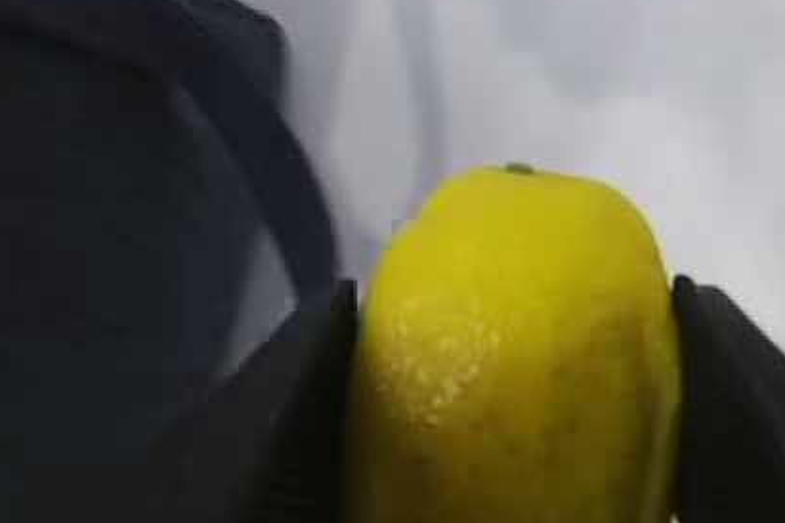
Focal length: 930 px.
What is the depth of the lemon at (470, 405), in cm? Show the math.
True size ~ 3.7 cm
Edges: (350, 405), (678, 405)
Size in pixels = 678 - 350 = 328 px
Distance = focal length * true size / size in pixels = 930 * 3.7 / 328 = 10.5 cm
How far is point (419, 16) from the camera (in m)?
0.345
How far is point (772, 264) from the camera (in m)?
0.311
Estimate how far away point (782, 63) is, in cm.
32.9
